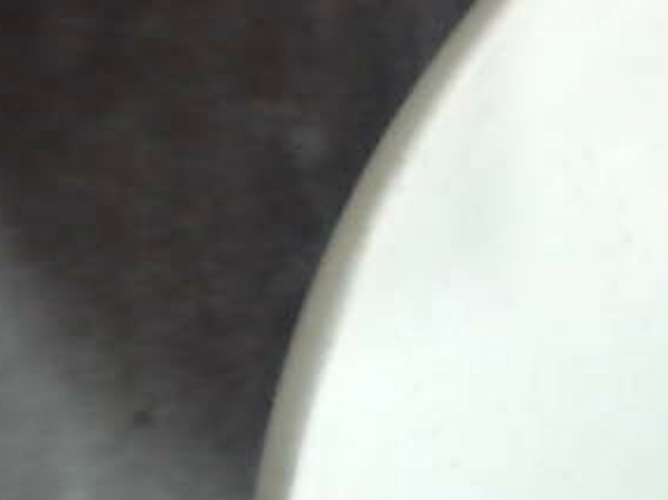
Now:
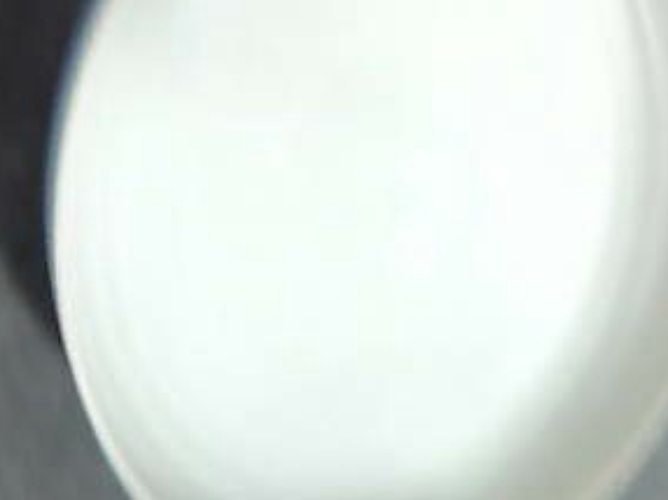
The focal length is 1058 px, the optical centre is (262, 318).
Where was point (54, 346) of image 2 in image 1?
hidden
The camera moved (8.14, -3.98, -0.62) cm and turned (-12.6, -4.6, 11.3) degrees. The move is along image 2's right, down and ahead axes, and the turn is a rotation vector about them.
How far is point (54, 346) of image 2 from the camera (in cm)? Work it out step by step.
In image 1: hidden, so can't triangulate
Depth ≈ 24.8 cm
